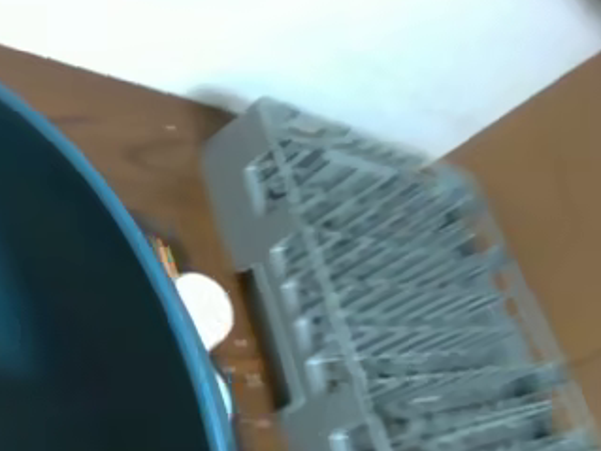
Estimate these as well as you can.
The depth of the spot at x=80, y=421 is 130 mm.
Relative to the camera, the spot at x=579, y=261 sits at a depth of 1005 mm.
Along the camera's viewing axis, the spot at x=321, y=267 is 578 mm out.
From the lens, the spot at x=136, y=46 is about 628 mm away.
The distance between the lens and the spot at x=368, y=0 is 721 mm.
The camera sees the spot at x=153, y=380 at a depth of 119 mm.
